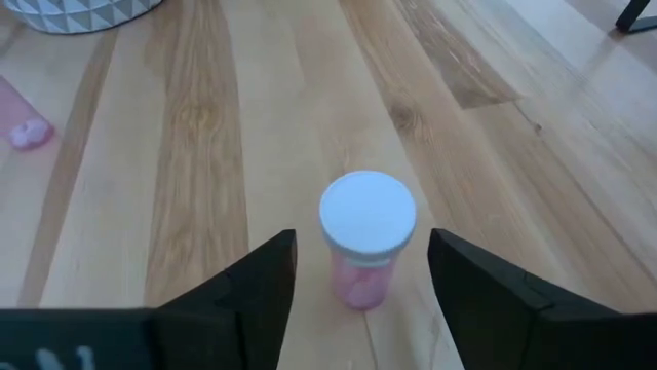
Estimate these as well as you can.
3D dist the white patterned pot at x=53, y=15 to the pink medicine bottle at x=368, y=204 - 29.7 centimetres
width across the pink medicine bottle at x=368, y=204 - 2.1 centimetres
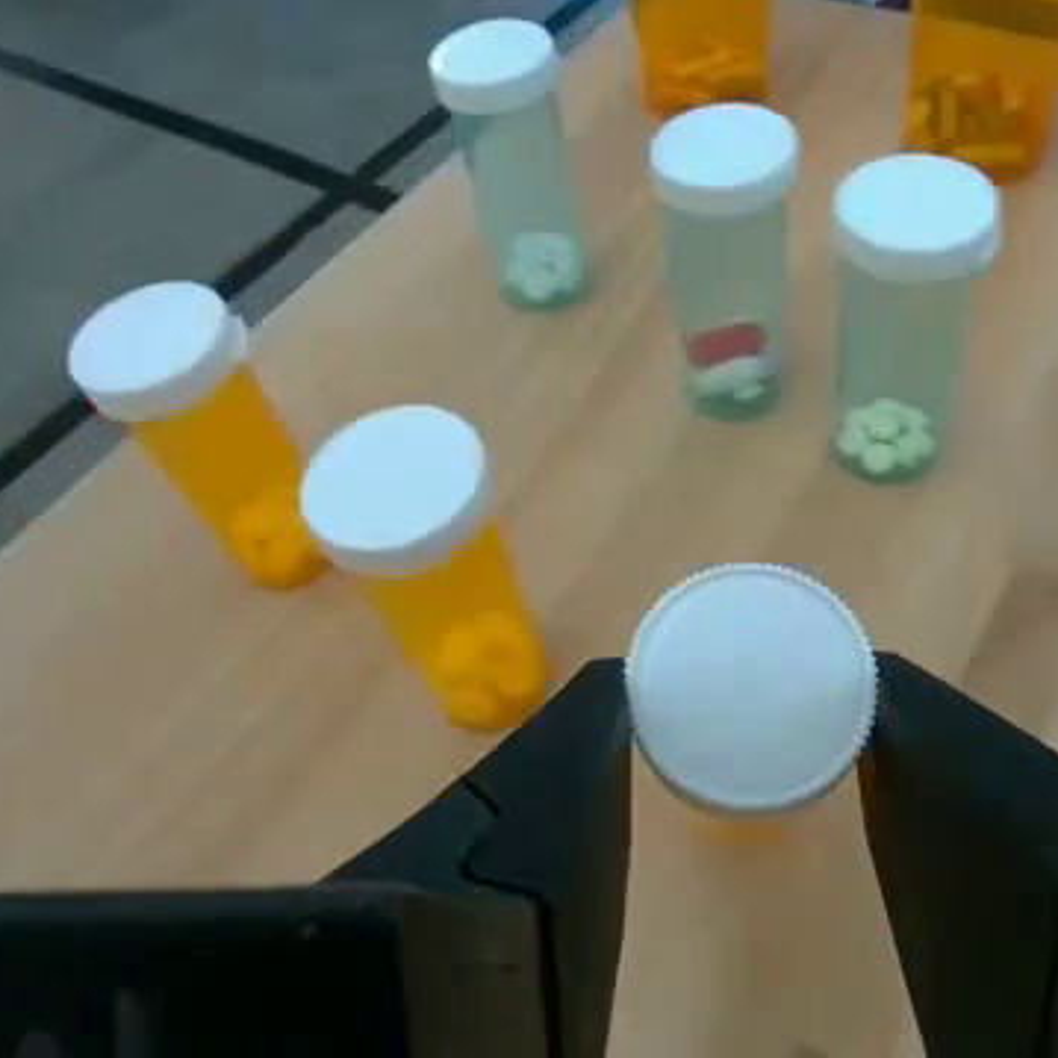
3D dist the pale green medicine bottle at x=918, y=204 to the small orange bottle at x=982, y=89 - 10.4 centimetres
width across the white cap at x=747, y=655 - 2.6 centimetres
